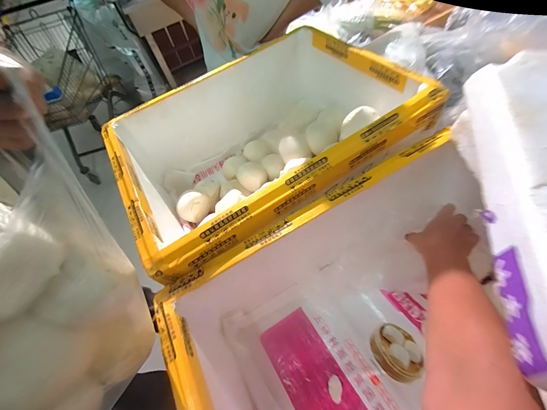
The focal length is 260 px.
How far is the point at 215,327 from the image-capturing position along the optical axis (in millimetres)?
488

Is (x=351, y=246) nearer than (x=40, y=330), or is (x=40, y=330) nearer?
(x=40, y=330)

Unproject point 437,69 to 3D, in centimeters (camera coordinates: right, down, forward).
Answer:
(41.7, -34.2, 65.2)

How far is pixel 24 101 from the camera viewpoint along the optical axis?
21.5 cm

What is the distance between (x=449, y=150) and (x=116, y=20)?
240.7cm

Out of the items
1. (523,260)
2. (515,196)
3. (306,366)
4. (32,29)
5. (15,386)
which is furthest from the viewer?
(32,29)

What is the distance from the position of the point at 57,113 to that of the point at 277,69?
1468 millimetres

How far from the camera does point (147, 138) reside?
67.2 centimetres

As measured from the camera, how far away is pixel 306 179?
41.1 centimetres

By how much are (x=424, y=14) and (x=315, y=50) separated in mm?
614

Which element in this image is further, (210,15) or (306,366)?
(210,15)

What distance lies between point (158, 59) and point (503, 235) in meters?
2.585

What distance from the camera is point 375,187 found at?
524 millimetres

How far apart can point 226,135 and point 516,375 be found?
2.604ft

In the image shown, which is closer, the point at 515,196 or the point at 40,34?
the point at 515,196

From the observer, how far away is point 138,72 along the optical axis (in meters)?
2.211

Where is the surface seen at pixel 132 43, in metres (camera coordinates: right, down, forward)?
(-1.093, -1.252, 2.003)

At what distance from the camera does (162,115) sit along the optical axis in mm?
660

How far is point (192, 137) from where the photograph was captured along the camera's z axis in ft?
2.522

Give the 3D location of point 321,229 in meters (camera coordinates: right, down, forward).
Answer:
(0.104, 0.054, 0.563)

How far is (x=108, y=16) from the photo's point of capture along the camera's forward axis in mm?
1880

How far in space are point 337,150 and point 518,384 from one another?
332mm

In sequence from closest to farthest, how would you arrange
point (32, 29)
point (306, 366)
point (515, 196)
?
1. point (515, 196)
2. point (306, 366)
3. point (32, 29)
